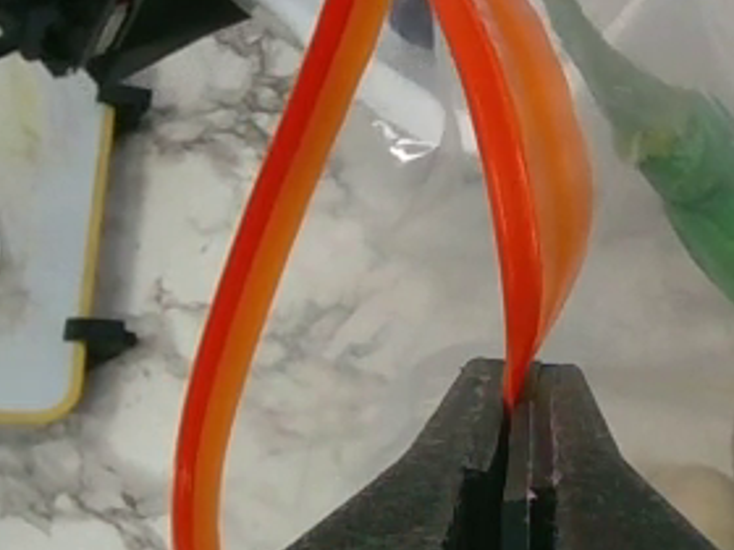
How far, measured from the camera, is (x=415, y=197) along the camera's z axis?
1.872 ft

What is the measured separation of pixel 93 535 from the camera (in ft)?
2.115

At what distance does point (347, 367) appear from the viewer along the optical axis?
1.873 ft

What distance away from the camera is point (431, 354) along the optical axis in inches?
21.19

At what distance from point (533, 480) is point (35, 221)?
2.000ft

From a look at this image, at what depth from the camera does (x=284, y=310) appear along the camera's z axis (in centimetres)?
60.7

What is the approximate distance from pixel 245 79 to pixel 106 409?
0.202 m

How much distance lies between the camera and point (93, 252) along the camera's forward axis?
0.680 m

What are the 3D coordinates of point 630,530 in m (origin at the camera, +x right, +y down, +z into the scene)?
(0.021, 0.020, 0.087)

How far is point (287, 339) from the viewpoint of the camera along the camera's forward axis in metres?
0.601

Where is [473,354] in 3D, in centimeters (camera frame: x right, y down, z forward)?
(5.1, 3.7, 52.7)

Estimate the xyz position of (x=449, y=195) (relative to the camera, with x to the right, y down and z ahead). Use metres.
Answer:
(0.042, -0.039, 0.562)

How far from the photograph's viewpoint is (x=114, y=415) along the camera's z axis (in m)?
0.663

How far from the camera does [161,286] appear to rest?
2.202ft
